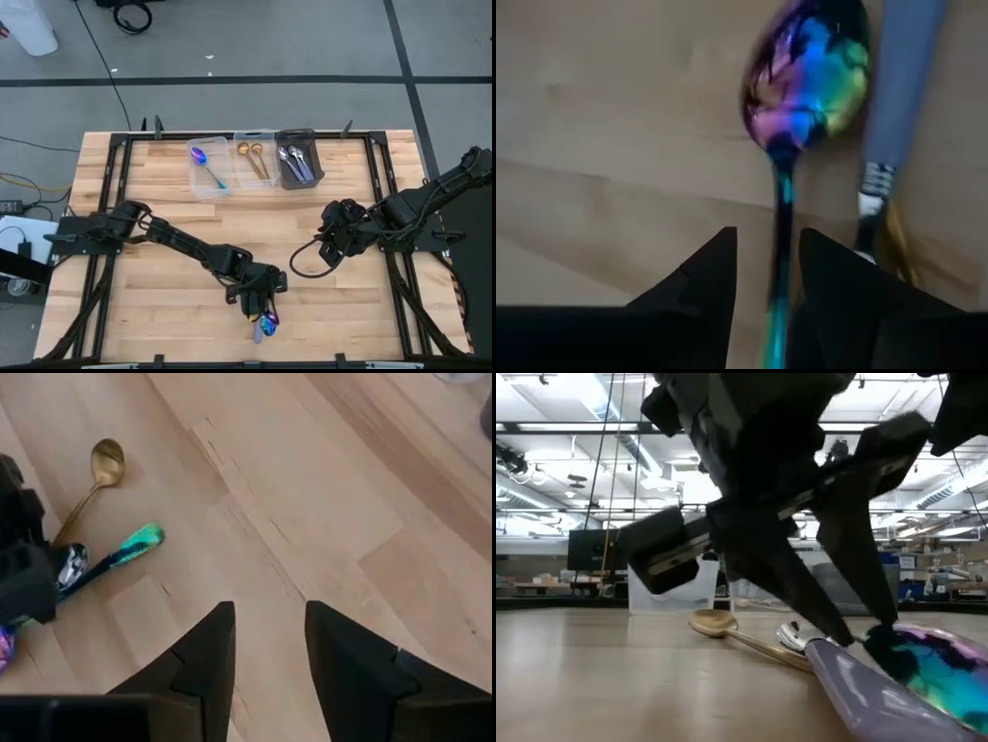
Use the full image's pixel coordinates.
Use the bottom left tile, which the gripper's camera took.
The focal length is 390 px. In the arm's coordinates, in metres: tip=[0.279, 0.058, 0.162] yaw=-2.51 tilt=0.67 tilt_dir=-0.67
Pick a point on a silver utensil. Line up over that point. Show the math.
Silver utensil: at (70, 566)
Going straight down, the gripper lands at: (305, 642)
Offset right in the image ≈ -0.183 m
Offset up in the image ≈ 0.060 m
Image right, in the arm's axes = (cos(yaw), sin(yaw)) = (cos(-2.51), sin(-2.51)) = (-0.807, -0.590)
Image up, in the arm's axes = (-sin(yaw), cos(yaw)) = (0.590, -0.807)
Move = offset right · image right + offset up · image up = -0.183 · (-0.807, -0.590) + 0.060 · (0.590, -0.807) = (0.183, 0.060) m
Target = tip + move = (0.279, 0.058) + (0.183, 0.060) = (0.462, 0.118) m
Distance to move = √(0.183² + 0.060²) = 0.193 m
Lined up already (within 0.02 m)? 0.193 ≥ 0.02, so no
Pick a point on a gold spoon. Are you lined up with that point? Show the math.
Gold spoon: at (96, 473)
Going straight down, the gripper lands at: (305, 642)
Offset right in the image ≈ -0.173 m
Offset up in the image ≈ 0.143 m
Image right, in the arm's axes = (cos(yaw), sin(yaw)) = (cos(-2.51), sin(-2.51)) = (-0.807, -0.590)
Image up, in the arm's axes = (-sin(yaw), cos(yaw)) = (0.590, -0.807)
Move = offset right · image right + offset up · image up = -0.173 · (-0.807, -0.590) + 0.143 · (0.590, -0.807) = (0.224, -0.013) m
Target = tip + move = (0.279, 0.058) + (0.224, -0.013) = (0.503, 0.045) m
Distance to move = √(0.224² + (-0.013)²) = 0.224 m
Lined up (within 0.02 m)? 0.224 ≥ 0.02, so no
